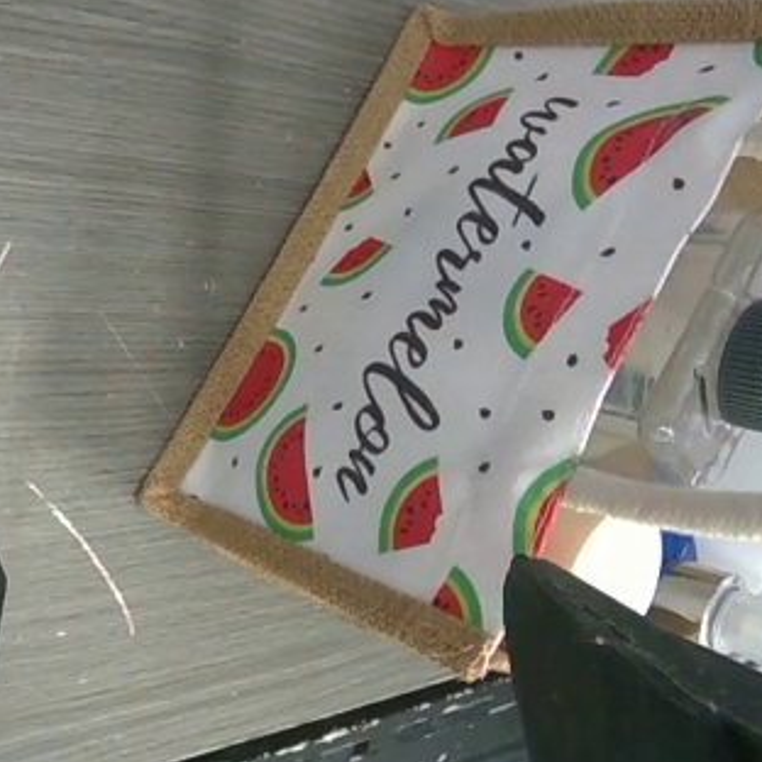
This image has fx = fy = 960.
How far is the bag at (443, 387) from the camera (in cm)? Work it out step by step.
True size ≈ 21.6 cm
Endpoints: (322, 599), (663, 3)
Apparent size = sqrt((663 - 322)^2 + (599 - 3)^2) = 687 px
Distance from the camera = focal length * true size / apparent size = 960 * 21.6 / 687 = 30.2 cm
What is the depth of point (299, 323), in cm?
34.4
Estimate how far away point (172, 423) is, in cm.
35.0
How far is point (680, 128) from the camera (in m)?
0.271
